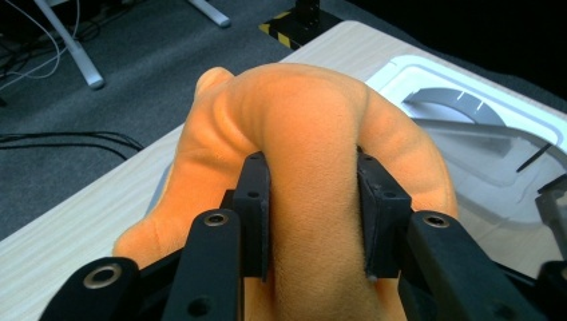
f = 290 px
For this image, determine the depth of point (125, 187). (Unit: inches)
approximately 13.4 inches
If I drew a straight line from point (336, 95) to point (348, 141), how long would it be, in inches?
approximately 0.7 inches
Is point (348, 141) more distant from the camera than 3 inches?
yes
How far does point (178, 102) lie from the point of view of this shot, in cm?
approximately 136.7 centimeters
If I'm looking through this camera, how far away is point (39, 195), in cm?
approximately 111.9 centimeters
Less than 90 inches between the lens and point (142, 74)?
yes
